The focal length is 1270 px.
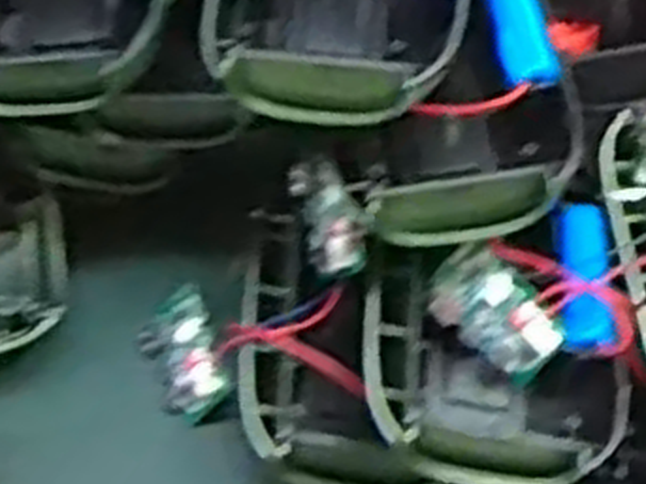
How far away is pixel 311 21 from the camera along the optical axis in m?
0.510

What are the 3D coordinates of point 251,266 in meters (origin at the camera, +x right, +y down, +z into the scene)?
(-0.030, 0.010, 0.533)

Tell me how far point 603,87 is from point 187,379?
0.215m

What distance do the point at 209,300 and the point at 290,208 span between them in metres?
0.053

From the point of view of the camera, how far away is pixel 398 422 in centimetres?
45.7

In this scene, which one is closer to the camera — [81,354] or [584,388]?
[584,388]

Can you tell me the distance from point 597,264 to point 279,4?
0.548 ft

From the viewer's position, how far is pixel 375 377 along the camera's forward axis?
46.9cm

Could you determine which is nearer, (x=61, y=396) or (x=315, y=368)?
(x=315, y=368)

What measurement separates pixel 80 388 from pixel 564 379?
0.675 feet

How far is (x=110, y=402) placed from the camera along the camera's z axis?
0.544 m

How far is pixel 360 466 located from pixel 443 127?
0.146m

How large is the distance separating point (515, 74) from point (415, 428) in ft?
0.468

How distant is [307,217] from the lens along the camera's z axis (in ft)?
1.761

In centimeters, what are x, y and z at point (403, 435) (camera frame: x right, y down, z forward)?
(2.9, 6.8, 45.0)

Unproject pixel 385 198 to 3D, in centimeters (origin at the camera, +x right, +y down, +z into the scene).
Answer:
(2.3, -1.6, 46.4)

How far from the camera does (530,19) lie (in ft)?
1.674

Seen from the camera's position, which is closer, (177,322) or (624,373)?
(624,373)

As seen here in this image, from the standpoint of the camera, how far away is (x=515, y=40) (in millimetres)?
500

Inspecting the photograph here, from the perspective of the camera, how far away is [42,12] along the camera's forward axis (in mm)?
547

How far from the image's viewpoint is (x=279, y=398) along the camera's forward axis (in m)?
0.486
